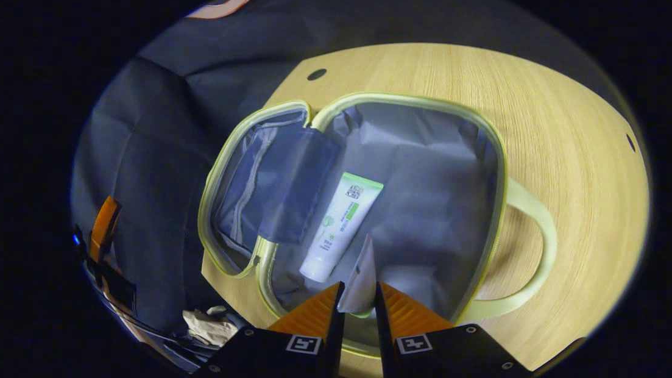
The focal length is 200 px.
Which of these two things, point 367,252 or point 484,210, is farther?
point 484,210

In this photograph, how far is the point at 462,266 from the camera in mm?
147

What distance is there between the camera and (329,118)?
0.258 meters

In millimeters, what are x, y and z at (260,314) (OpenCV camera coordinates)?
(-147, 253, 272)

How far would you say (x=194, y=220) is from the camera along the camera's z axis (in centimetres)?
62.0

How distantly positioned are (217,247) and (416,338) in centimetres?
33.0

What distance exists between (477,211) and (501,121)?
0.581 ft

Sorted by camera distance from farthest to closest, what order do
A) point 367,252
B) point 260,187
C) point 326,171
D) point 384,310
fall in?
point 260,187 > point 326,171 > point 367,252 > point 384,310

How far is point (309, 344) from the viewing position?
58 mm

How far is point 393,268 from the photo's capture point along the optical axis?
19.0cm

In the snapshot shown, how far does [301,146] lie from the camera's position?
0.242m

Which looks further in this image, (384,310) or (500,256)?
(500,256)

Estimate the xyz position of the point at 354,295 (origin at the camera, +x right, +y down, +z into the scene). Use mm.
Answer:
(10, 74, 104)

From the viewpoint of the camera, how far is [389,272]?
190 millimetres

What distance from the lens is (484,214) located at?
159 mm

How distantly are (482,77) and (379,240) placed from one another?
37.2 centimetres

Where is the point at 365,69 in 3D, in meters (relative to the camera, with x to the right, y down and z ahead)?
(0.055, -0.298, 0.354)

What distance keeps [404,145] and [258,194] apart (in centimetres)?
24.0

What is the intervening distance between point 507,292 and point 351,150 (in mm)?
309

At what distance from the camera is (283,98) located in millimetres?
462

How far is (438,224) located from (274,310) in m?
0.210

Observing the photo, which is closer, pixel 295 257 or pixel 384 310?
pixel 384 310

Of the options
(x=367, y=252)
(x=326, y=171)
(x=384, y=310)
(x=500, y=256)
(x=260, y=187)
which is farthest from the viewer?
(x=260, y=187)
